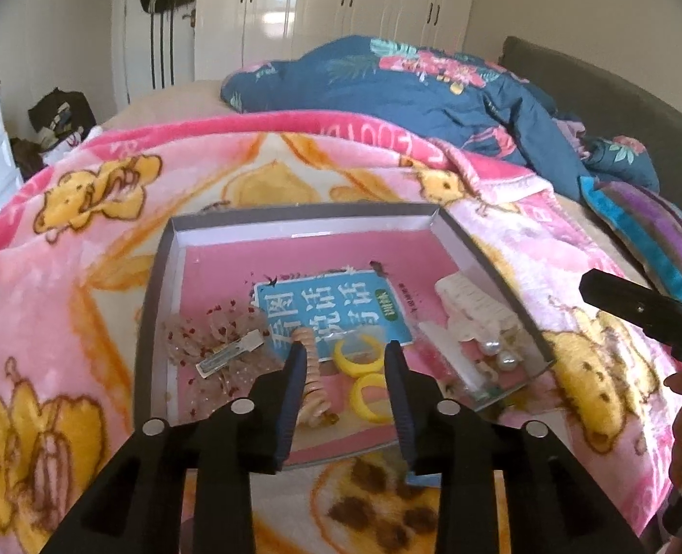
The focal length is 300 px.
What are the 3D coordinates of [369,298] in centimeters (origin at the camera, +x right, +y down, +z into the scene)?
(2.5, 1.8, 26.2)

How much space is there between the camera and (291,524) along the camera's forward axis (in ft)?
0.425

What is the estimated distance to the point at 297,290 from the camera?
259 millimetres

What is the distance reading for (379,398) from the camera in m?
0.190

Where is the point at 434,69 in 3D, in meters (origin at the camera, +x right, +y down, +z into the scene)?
(0.182, -0.409, 0.466)

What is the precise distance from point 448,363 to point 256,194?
300 mm

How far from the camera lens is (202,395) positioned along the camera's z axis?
6.36 inches

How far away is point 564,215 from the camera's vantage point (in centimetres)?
48.3

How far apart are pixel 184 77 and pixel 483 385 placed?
130.40 inches

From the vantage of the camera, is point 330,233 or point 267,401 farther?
point 330,233

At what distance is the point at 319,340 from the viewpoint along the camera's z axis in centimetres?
22.5

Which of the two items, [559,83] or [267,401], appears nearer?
[267,401]

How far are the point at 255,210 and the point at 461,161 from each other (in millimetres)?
354

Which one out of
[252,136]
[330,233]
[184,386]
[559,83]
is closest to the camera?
[184,386]

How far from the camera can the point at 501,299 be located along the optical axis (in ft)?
0.860

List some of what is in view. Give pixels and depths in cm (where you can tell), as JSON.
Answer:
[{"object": "blue printed card", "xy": [330, 310], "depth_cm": 24.7}, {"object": "metal clip", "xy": [231, 353], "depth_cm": 17.5}, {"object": "beige spiral hair tie", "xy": [313, 383]}, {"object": "box", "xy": [150, 310], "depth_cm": 18.8}]

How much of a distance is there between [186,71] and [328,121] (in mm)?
2859

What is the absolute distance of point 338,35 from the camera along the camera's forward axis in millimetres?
1880
